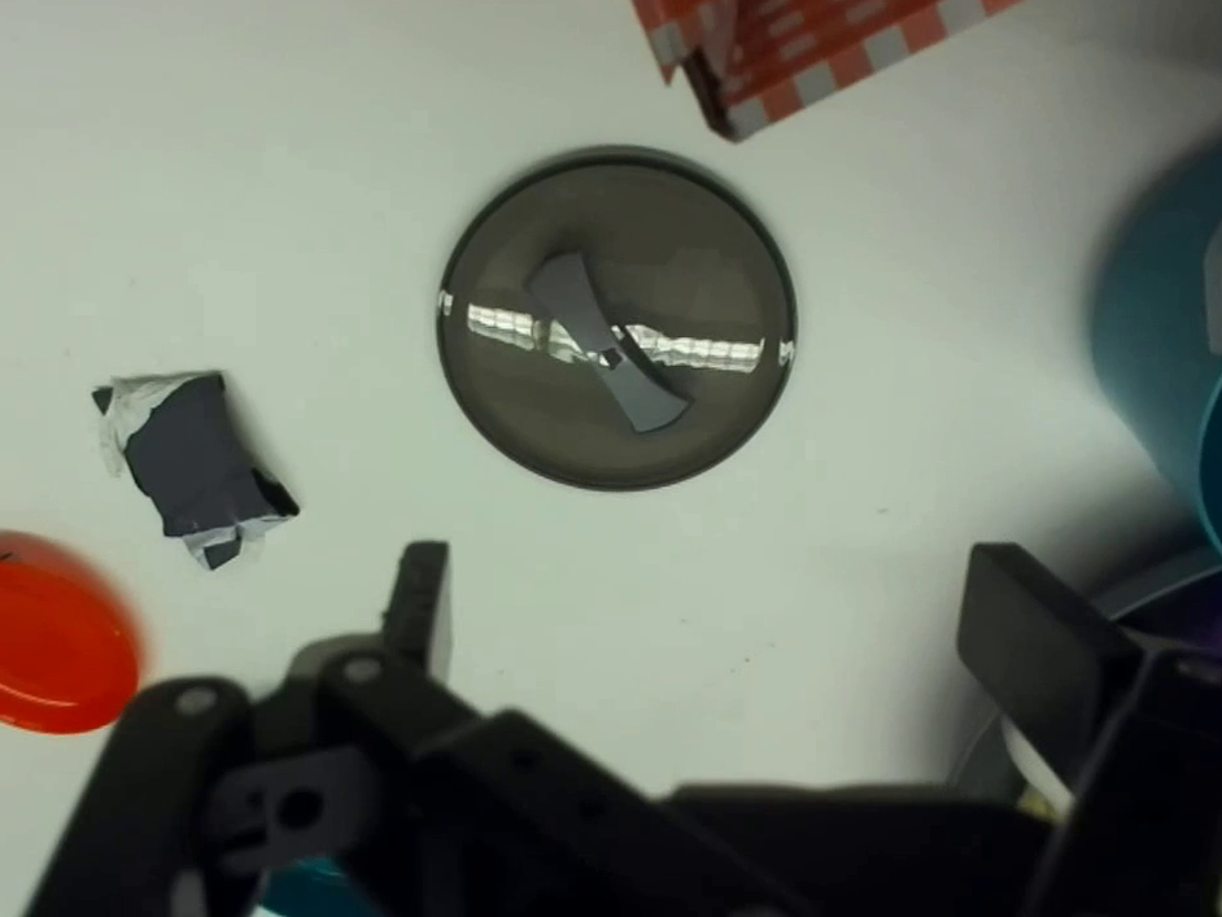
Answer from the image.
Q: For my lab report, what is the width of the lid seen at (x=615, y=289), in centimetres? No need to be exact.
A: 11 cm.
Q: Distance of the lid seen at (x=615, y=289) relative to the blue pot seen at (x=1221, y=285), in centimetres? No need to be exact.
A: 15 cm.
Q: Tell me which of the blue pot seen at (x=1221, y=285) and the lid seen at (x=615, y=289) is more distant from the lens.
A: The lid.
